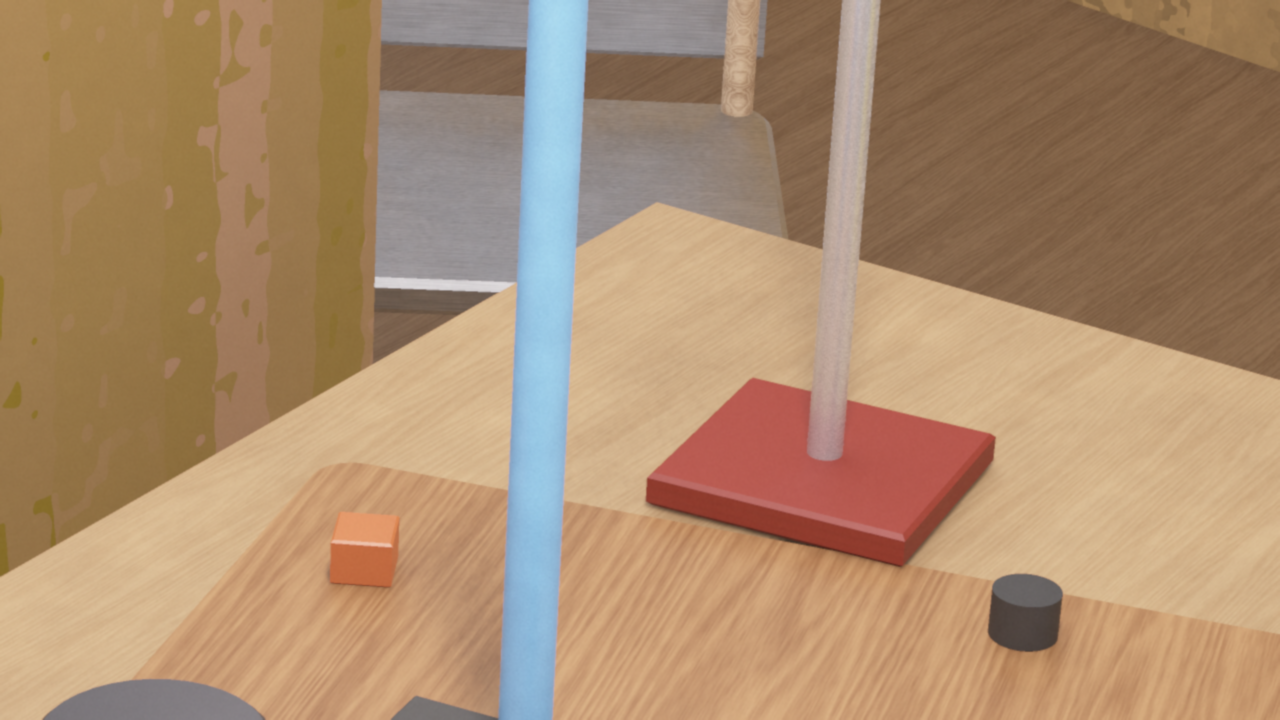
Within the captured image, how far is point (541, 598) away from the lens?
4.291 feet

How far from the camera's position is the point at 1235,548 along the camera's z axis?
156.6 cm

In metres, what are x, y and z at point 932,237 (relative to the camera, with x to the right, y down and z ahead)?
(0.331, -0.139, 4.288)

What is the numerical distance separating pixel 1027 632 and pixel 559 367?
11.20 inches

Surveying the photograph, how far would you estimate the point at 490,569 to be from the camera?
151.2 cm

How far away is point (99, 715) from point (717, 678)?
346 millimetres

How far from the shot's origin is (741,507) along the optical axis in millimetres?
1551

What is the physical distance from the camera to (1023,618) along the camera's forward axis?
57.77 inches

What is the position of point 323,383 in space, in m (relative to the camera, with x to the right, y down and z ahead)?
(-0.166, 0.012, 1.986)

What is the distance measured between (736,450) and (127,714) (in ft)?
1.570

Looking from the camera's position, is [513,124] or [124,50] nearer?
[124,50]

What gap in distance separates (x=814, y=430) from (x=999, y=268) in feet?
8.730

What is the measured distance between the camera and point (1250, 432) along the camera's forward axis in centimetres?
166.8

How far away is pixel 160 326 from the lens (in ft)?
6.055

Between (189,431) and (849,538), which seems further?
(189,431)

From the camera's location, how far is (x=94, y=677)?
4.660 feet

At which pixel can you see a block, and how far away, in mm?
[364,549], 1486 mm

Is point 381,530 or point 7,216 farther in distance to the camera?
point 7,216
